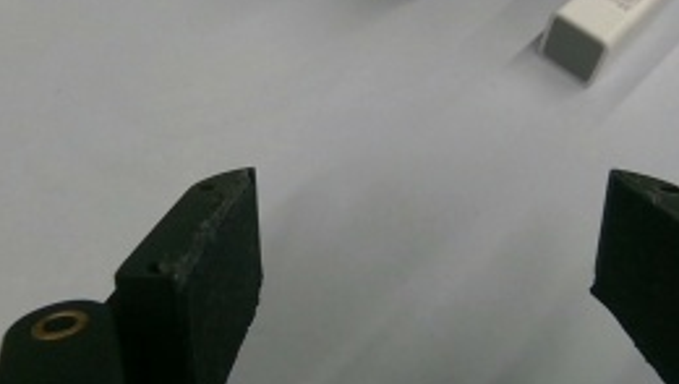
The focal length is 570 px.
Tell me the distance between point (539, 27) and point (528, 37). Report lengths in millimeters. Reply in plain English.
Between point (539, 27) and point (528, 37), the distance is 7 millimetres.
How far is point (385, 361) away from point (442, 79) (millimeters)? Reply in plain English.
The direct distance between point (385, 361) and point (442, 79) works out to 87 millimetres.
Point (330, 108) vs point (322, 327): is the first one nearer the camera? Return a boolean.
False
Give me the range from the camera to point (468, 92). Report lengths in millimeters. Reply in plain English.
Point (468, 92) lies at roughly 171 millimetres from the camera.
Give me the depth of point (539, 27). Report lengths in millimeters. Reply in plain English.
From where the picture was taken, point (539, 27) is about 182 millimetres away.
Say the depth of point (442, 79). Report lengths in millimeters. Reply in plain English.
From the lens, point (442, 79) is about 174 millimetres away.
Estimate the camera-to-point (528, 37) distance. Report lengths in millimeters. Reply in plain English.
Point (528, 37) lies at roughly 180 millimetres from the camera.
